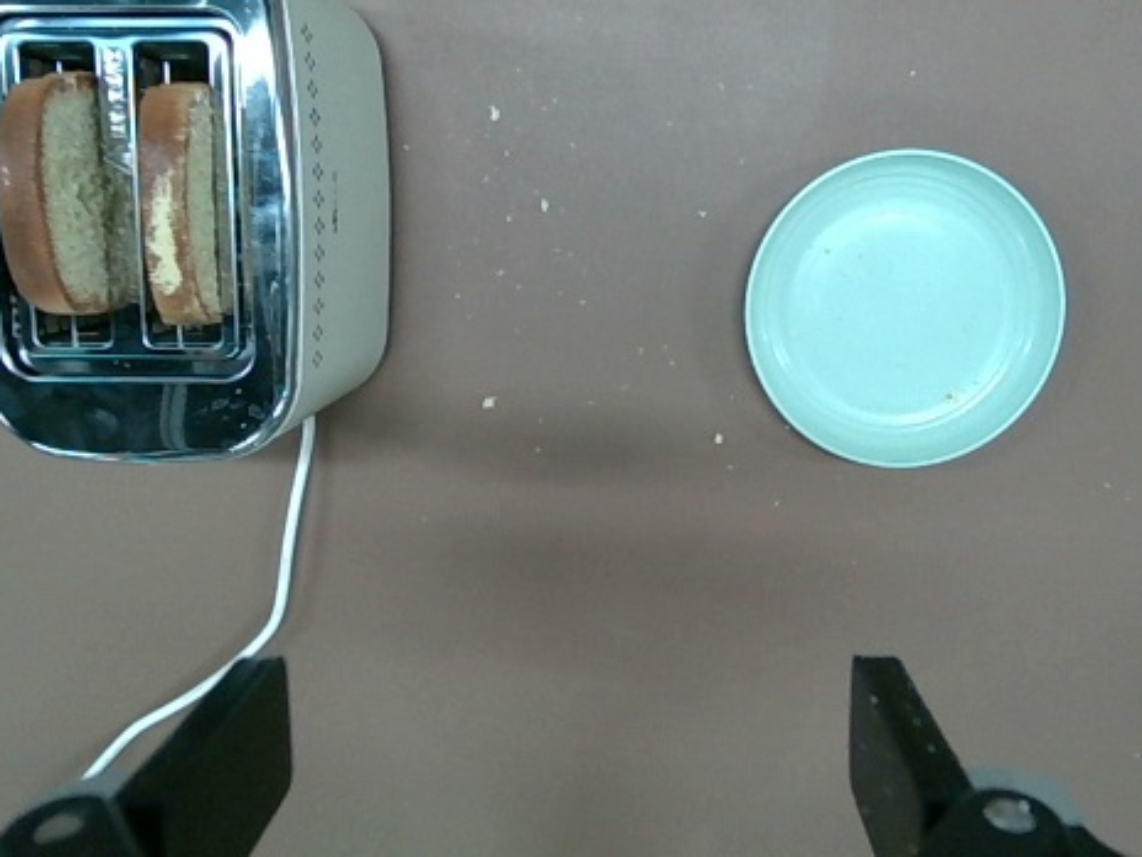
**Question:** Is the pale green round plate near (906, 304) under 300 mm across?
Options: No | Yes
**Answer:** Yes

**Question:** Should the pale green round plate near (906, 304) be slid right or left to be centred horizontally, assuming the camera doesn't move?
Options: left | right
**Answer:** left

